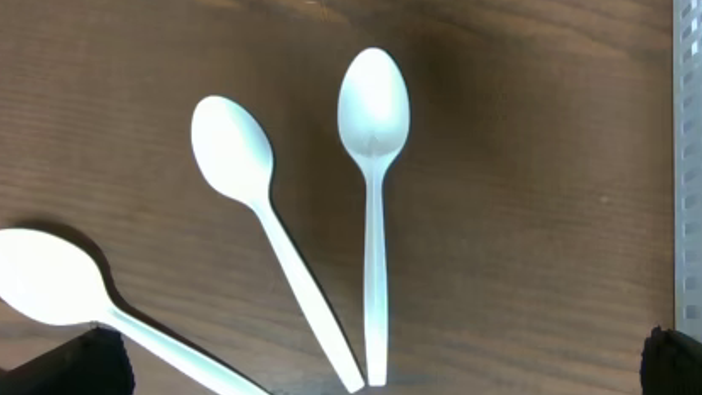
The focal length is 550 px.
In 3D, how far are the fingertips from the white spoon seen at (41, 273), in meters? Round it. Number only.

0.24

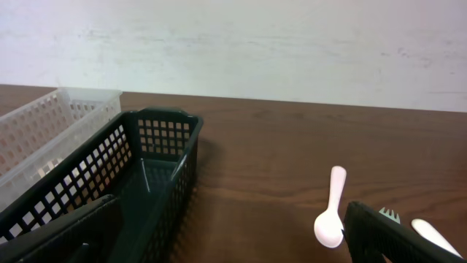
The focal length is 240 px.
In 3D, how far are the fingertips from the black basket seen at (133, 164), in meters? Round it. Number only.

0.32

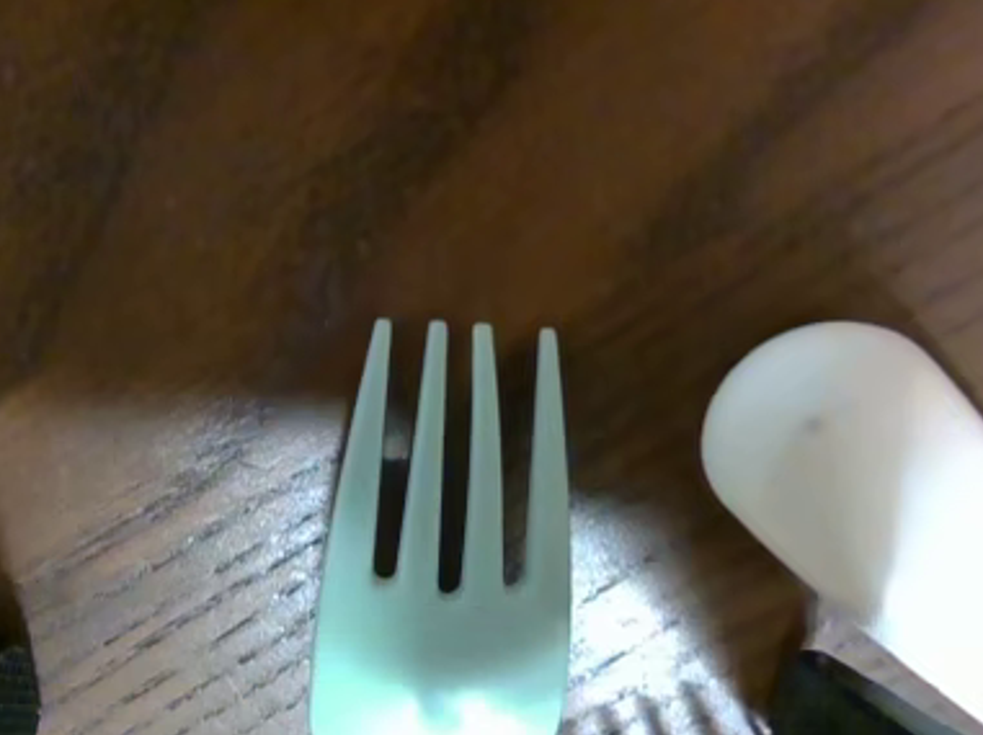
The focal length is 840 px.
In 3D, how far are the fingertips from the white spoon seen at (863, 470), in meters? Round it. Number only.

0.06

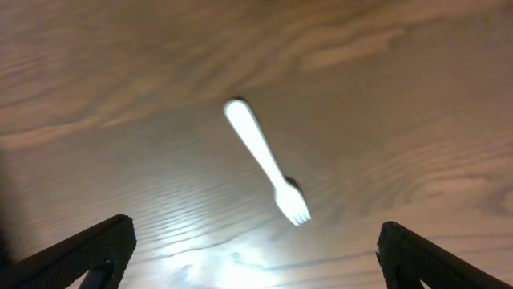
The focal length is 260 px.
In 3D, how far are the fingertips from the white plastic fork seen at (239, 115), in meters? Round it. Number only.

0.20

